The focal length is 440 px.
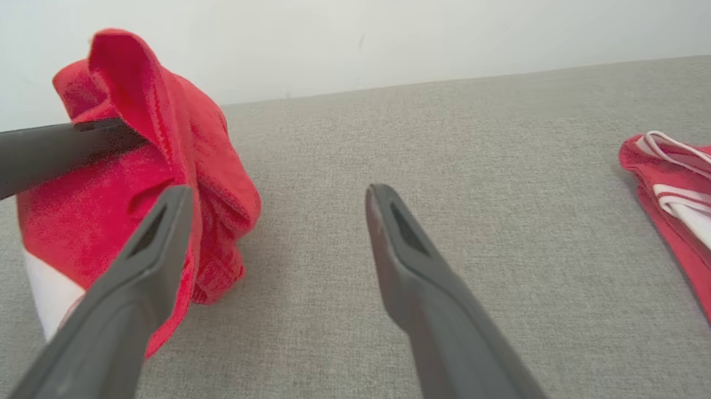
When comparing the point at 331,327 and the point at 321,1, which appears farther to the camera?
the point at 321,1

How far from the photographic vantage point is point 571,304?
0.769 feet

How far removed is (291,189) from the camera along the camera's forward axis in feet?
1.036

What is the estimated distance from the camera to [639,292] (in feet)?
0.773

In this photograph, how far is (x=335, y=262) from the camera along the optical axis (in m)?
0.263

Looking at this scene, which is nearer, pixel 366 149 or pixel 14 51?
pixel 366 149

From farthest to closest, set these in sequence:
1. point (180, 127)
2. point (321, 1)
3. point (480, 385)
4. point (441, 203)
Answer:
point (321, 1)
point (441, 203)
point (180, 127)
point (480, 385)

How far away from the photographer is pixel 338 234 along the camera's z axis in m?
0.279

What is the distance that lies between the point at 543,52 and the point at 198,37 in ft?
1.489

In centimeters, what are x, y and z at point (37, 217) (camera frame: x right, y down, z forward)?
(-11.1, 0.7, 14.0)

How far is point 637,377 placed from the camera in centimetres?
21.0

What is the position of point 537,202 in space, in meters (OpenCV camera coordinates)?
(0.109, 0.001, 0.284)

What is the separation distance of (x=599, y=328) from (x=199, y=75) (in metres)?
0.568

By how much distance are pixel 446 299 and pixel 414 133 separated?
285mm

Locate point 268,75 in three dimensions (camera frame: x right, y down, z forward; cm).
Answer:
(-12.5, -17.8, 60.7)

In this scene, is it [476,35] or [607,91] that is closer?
[607,91]

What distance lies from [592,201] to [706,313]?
80 millimetres

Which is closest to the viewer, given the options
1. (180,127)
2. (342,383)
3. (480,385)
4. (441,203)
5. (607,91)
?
(480,385)

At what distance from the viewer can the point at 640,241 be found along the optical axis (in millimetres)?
256

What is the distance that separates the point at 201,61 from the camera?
0.596 metres

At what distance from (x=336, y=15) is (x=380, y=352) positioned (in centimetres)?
44.7

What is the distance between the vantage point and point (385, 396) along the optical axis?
21.1cm
